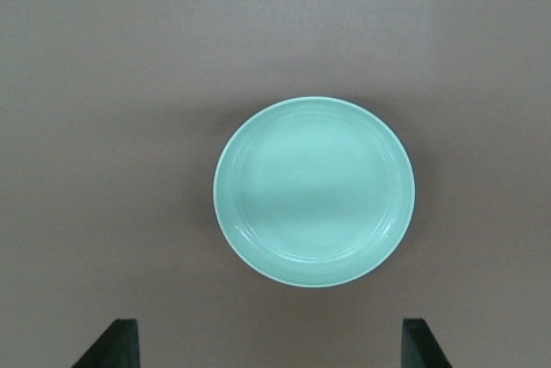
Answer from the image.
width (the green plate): 197 mm
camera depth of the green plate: 457 mm
